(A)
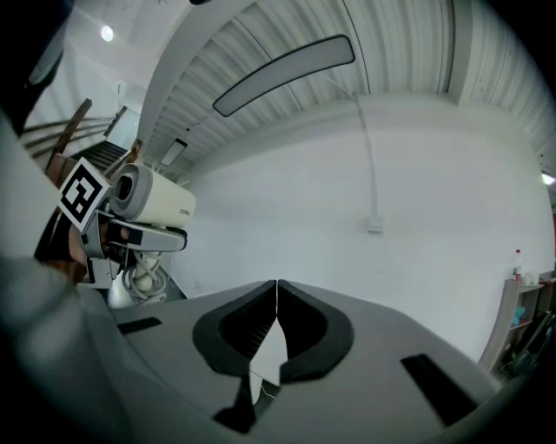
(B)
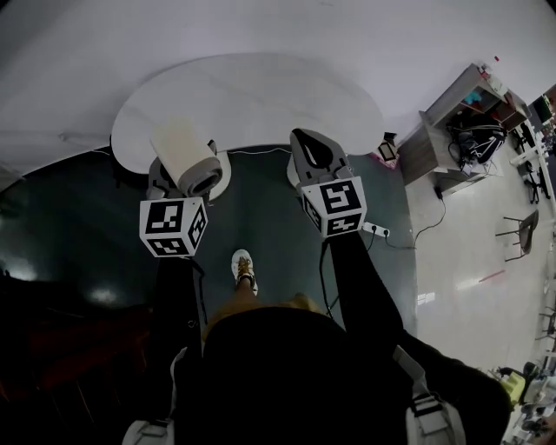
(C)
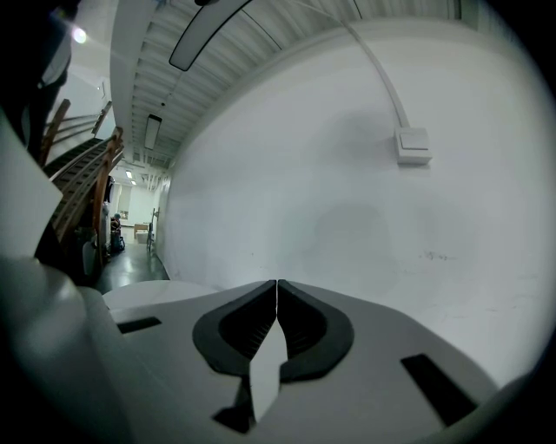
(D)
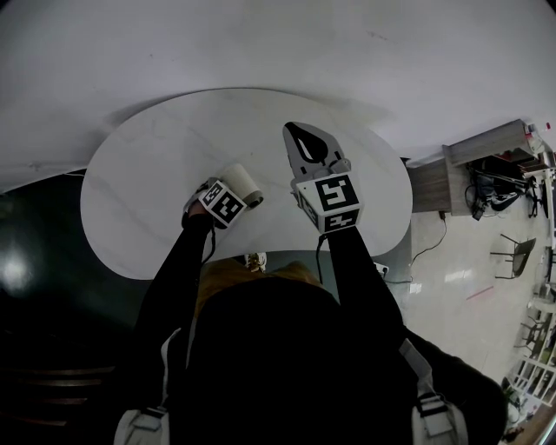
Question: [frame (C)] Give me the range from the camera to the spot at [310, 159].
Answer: Approx. 391 millimeters.

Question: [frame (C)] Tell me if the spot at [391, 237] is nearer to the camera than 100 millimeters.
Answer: No.

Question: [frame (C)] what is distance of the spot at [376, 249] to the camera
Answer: Approx. 267 millimeters.

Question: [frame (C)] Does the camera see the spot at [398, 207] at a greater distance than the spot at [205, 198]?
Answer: No.

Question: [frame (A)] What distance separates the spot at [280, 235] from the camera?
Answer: Approx. 894 millimeters.

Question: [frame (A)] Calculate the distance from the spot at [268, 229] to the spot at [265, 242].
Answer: Approx. 98 millimeters.

